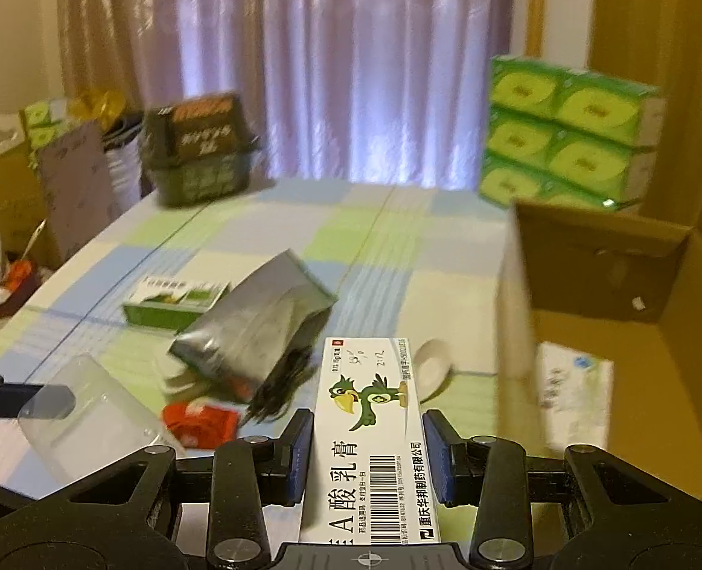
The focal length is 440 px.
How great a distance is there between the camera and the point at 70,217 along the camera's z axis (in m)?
1.170

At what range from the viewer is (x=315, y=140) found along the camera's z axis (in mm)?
1593

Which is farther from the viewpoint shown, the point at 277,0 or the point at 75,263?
the point at 277,0

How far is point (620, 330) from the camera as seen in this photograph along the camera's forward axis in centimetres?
43.7

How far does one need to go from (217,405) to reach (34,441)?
0.204m

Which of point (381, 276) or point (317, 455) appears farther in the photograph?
point (381, 276)

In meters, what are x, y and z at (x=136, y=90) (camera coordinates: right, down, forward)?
(-0.853, -0.781, 1.536)

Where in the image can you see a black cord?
(280, 389)

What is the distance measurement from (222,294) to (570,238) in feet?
1.197

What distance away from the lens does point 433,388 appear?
379 millimetres

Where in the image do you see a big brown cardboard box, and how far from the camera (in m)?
(672, 353), 0.397 m

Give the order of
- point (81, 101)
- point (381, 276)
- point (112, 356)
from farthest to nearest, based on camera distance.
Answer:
point (81, 101) > point (381, 276) > point (112, 356)

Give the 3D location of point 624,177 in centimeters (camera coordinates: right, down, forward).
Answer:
(35.8, -14.8, 50.7)

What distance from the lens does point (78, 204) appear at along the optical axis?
3.956 feet

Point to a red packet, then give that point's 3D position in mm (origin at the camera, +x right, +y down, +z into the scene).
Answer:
(201, 420), at (-117, 103, 327)

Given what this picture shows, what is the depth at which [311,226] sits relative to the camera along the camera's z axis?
2.140ft

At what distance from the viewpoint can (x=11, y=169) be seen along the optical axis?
97.5 cm

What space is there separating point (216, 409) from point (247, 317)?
8.7 cm

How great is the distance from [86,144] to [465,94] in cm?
126.1

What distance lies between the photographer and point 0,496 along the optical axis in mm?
100

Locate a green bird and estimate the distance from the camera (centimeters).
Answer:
(370, 432), 13.6 centimeters
